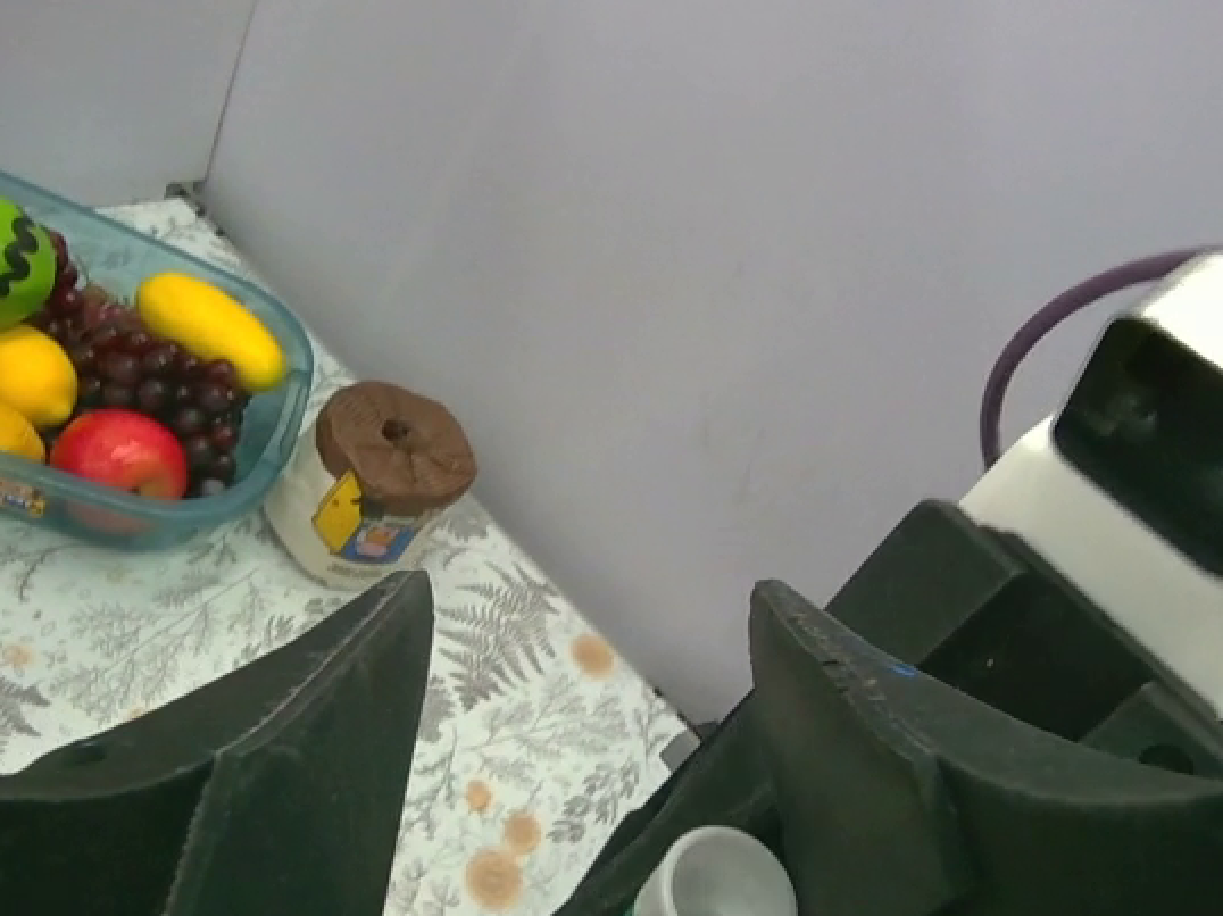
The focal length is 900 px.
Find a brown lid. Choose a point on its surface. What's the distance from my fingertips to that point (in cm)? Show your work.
Where the fingertips would meet: at (587, 598), depth: about 14.9 cm
Brown lid: at (410, 453), depth: about 62.4 cm
Forward = object depth - fingertip depth = 62.4 - 14.9 = 47.5 cm
Right of the fingertips: about -12.8 cm
Down from the fingertips: about -4.4 cm
Straight-line distance = sqrt(forward^2 + right^2 + down^2) = sqrt(47.5^2 + (-12.8)^2 + (-4.4)^2) = 49.4 cm
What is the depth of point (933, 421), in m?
0.601
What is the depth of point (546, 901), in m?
0.593
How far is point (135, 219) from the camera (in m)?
0.796
